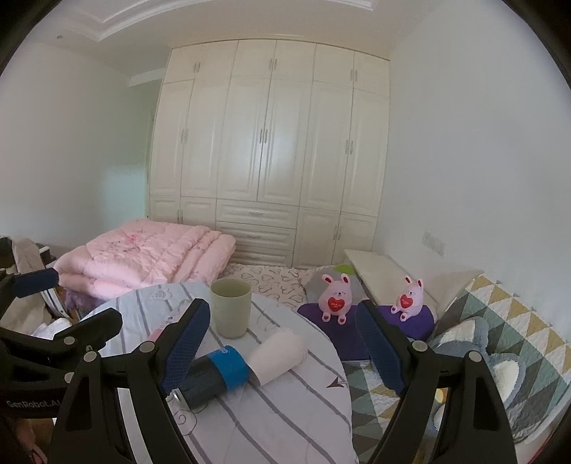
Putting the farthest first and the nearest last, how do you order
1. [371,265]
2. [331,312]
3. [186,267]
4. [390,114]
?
1. [390,114]
2. [371,265]
3. [186,267]
4. [331,312]

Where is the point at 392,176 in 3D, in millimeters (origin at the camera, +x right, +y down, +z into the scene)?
(989, -606, 1719)

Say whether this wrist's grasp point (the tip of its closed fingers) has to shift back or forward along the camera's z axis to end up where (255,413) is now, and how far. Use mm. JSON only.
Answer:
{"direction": "forward", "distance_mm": 113}

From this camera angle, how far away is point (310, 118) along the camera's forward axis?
70.17 inches

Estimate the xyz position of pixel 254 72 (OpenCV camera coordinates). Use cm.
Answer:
(-25.4, -166.5, 163.3)

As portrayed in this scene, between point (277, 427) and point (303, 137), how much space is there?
2045mm

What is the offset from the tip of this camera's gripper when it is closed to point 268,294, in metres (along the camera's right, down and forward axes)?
(-0.080, 0.275, 1.237)

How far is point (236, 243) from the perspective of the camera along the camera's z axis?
2.15 m

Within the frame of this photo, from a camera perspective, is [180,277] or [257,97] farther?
[257,97]

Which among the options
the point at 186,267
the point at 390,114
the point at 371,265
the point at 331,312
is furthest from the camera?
the point at 390,114

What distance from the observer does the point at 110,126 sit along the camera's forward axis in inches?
79.64

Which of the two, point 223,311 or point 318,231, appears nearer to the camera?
point 223,311

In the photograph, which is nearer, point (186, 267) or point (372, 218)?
point (186, 267)

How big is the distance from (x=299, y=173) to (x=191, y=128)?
45.86 inches

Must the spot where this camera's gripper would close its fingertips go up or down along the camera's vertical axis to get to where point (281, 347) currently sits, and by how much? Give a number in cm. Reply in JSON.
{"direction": "down", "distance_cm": 12.1}

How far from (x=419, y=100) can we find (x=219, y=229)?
2.14 metres

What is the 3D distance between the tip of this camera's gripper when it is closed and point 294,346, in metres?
0.23

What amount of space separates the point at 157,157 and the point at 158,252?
138.1cm

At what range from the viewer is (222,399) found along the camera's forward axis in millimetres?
257

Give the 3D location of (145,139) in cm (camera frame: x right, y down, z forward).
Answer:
(-218.8, -169.8, 275.1)

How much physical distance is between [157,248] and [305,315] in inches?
36.94

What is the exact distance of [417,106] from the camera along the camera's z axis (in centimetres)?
121.4

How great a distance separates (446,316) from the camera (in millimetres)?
654

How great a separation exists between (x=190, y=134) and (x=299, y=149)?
3.535ft

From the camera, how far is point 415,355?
66mm

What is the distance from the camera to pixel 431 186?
114.9 centimetres

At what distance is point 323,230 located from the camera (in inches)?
82.36
